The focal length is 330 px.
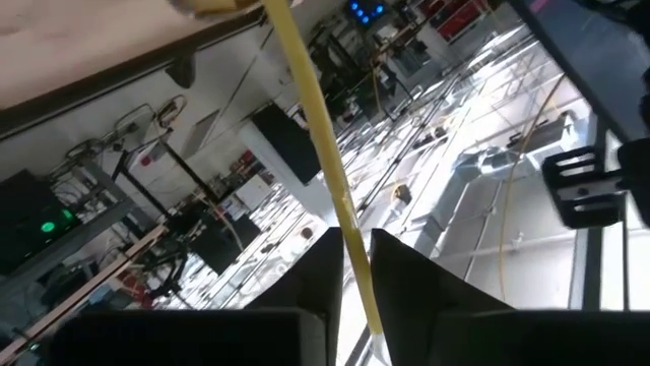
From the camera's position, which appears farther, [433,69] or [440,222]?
[433,69]

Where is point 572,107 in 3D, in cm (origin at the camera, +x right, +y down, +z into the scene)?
(268.0, -82.7, 352.8)

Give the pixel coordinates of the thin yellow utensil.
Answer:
[334,174]

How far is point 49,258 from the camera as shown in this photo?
83.82 inches

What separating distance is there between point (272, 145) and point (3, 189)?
12.858 ft

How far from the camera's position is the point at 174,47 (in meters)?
0.422

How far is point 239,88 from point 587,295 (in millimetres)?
3764

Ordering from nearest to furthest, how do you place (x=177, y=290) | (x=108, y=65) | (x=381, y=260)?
(x=381, y=260)
(x=108, y=65)
(x=177, y=290)

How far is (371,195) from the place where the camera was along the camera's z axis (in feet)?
16.166

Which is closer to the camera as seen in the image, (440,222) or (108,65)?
(108,65)

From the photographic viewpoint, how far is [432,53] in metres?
4.819

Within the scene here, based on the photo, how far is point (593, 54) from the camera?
0.588 m

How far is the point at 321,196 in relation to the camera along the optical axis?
5.692m

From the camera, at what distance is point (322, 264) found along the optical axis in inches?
3.00

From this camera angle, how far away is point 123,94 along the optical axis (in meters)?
2.220

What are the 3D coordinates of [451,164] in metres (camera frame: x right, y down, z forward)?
(1.694, -0.258, 4.419)

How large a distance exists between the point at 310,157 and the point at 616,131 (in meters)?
5.357

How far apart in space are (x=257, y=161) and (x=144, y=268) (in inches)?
119.99
